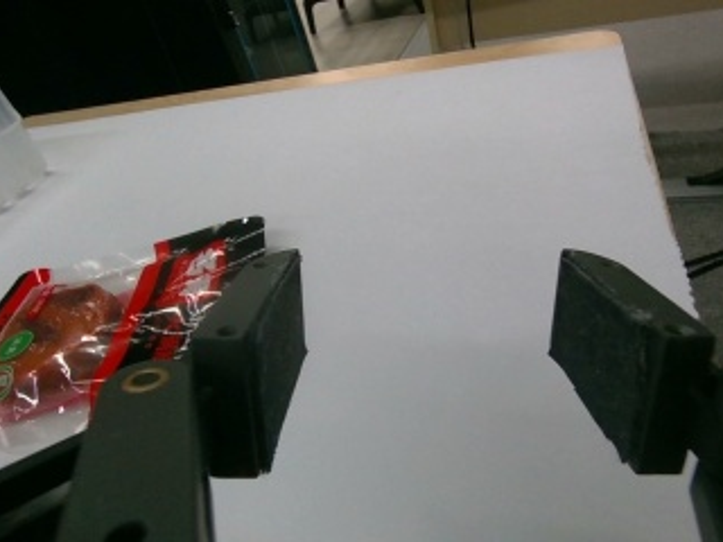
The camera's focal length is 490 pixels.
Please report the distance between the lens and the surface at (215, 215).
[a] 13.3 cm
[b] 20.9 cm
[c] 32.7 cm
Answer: c
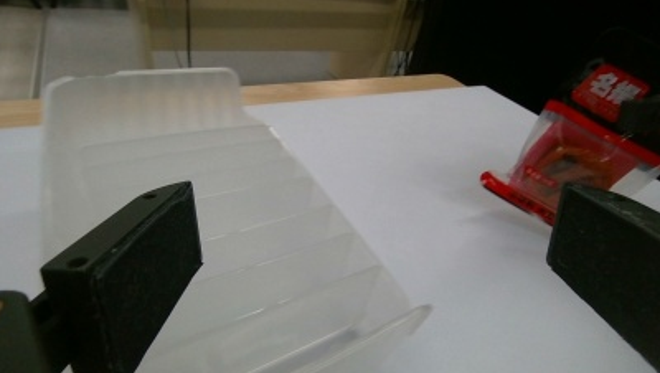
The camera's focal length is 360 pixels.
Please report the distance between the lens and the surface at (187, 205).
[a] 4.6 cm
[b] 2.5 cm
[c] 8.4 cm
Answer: c
